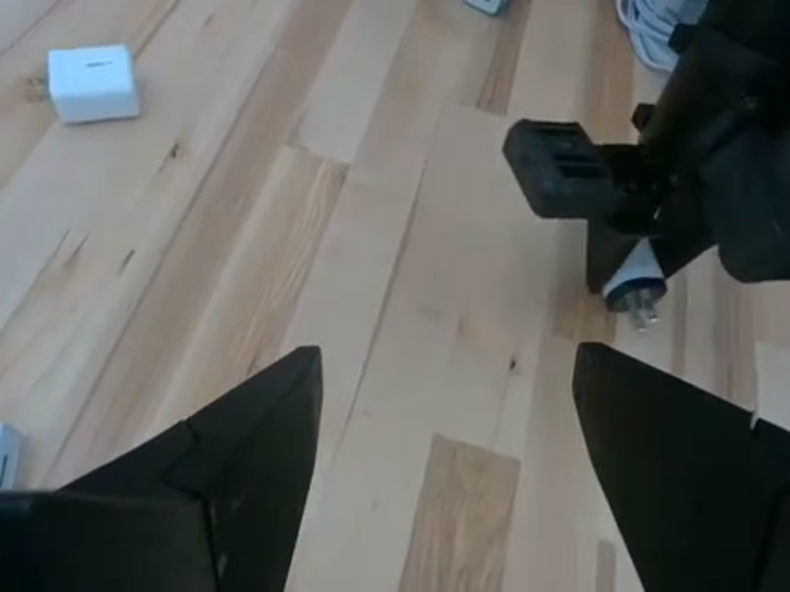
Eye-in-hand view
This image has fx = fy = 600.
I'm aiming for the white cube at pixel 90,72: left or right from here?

I'd say left.

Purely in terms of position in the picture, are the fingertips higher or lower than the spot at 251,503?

In the picture, the fingertips appear higher than the spot at 251,503.

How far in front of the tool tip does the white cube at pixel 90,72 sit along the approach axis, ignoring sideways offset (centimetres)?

Around 26.3 centimetres forward.

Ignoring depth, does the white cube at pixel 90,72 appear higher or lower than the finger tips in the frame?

In the frame, the white cube at pixel 90,72 appears higher than the finger tips.

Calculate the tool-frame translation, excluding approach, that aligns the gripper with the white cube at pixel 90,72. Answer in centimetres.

Shift 19.1 centimetres left and 4.6 centimetres up.

